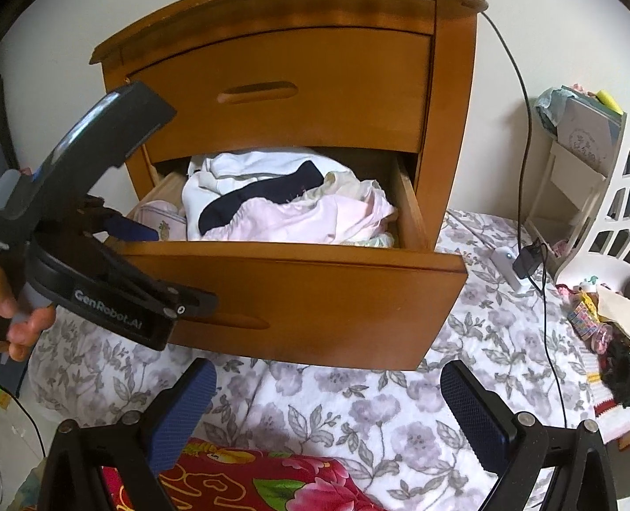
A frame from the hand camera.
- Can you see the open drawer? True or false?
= true
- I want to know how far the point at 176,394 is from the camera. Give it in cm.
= 8.0
